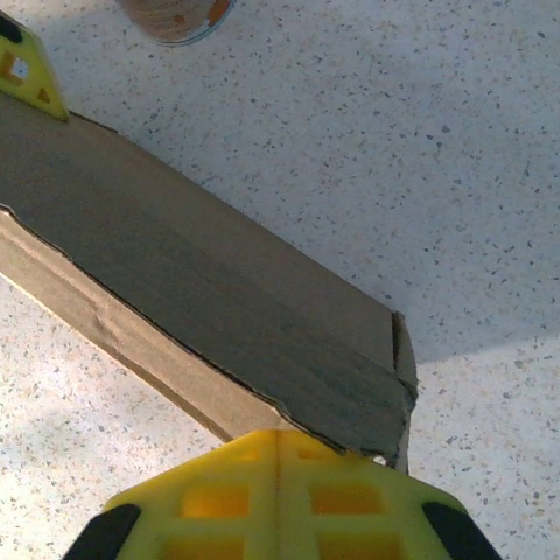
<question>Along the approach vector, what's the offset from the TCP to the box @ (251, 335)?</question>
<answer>1.8 centimetres</answer>
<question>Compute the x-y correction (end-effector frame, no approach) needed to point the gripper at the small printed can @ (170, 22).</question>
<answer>left 6.0 centimetres, up 9.2 centimetres</answer>
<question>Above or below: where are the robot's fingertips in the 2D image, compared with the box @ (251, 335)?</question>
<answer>below</answer>
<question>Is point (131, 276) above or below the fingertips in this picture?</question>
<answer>above</answer>
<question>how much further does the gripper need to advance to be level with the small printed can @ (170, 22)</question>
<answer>23.0 centimetres</answer>
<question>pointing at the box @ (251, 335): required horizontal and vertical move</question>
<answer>left 0.6 centimetres, up 1.7 centimetres</answer>
